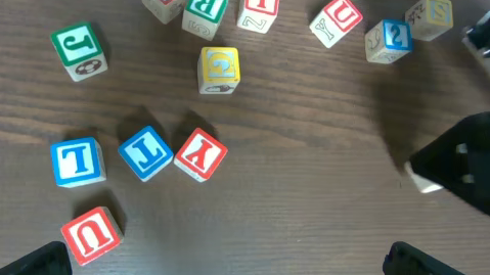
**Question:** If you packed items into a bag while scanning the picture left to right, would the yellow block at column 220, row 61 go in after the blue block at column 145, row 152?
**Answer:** yes

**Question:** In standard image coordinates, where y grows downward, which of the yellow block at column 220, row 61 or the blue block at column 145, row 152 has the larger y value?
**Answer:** the blue block

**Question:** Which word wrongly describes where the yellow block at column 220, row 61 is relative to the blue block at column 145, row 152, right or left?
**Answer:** left

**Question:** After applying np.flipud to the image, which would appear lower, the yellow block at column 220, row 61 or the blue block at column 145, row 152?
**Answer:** the yellow block

